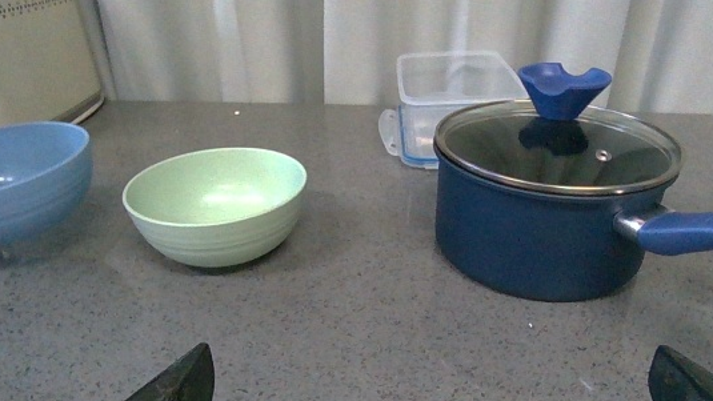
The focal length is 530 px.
Operator: From where this photo was taken, how far away is the green bowl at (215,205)? In inches, please. Just the number.
Robot: 17.8
Operator: Is the green bowl located on the left relative to the gripper in this image?
Robot: Yes
